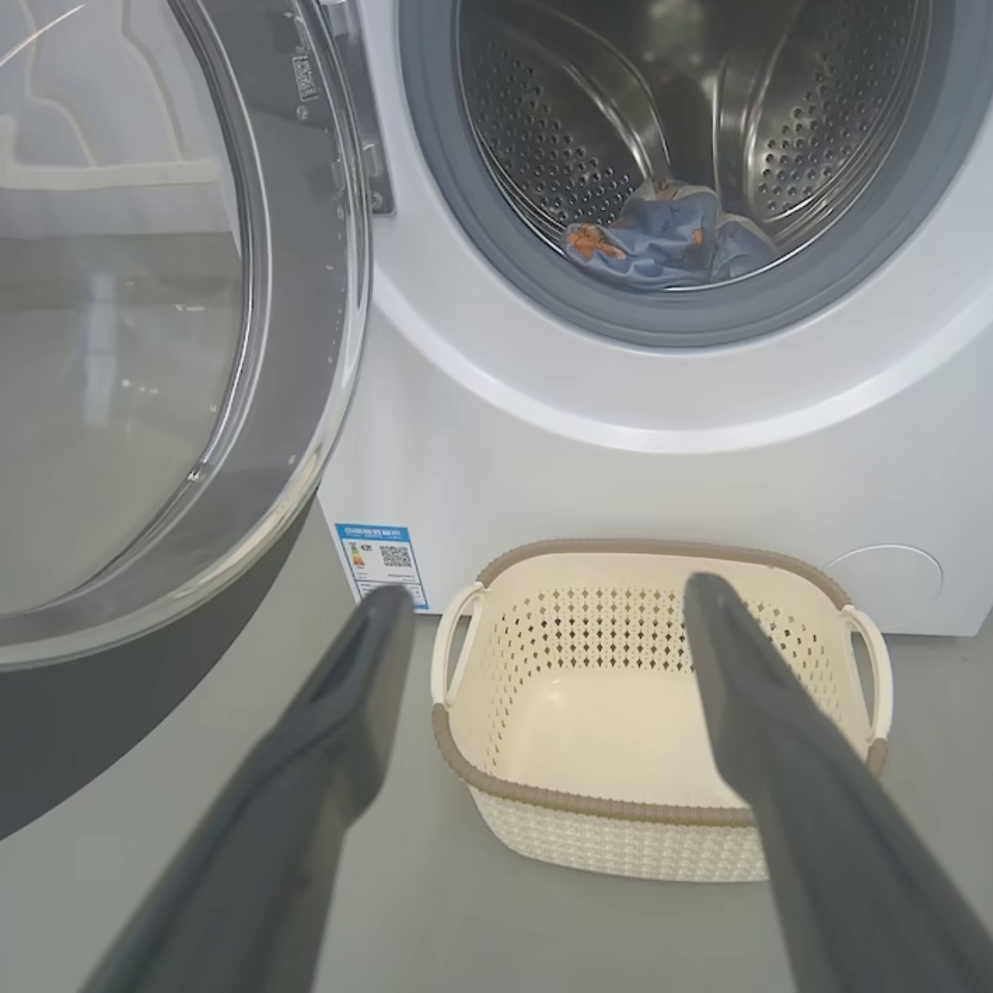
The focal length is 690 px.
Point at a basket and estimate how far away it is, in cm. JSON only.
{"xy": [565, 703], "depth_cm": 58.0}
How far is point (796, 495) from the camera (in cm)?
50.6
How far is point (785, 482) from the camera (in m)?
0.50
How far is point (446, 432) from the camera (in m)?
0.50
